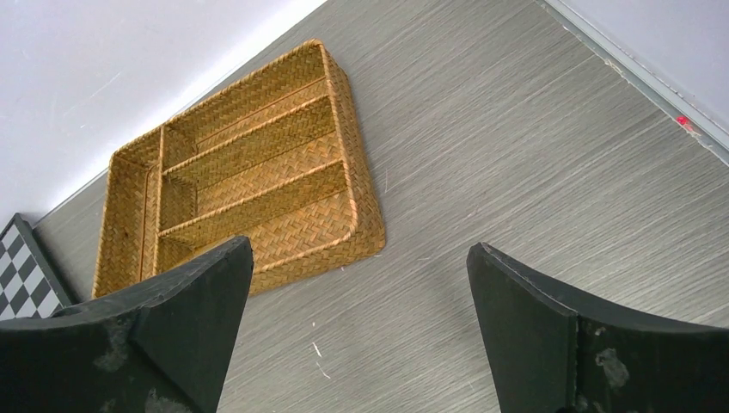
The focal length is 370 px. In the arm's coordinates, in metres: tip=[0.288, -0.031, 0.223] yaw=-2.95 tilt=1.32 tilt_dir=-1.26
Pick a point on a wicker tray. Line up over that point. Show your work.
Wicker tray: at (249, 168)
Spot straight below the gripper: (465, 314)
Error right in the image ≈ -0.254 m
Error up in the image ≈ 0.194 m
Image right, in the arm's axes = (cos(yaw), sin(yaw)) = (cos(-2.95), sin(-2.95)) = (-0.982, -0.190)
Image up, in the arm's axes = (-sin(yaw), cos(yaw)) = (0.190, -0.982)
Move = error right · image right + error up · image up = -0.254 · (-0.982, -0.190) + 0.194 · (0.190, -0.982) = (0.286, -0.142) m
Target = tip + move = (0.288, -0.031) + (0.286, -0.142) = (0.574, -0.173) m
Length of the move = √(0.286² + (-0.142)²) = 0.319 m
Lined up already (within 0.02 m)? 0.319 ≥ 0.02, so no
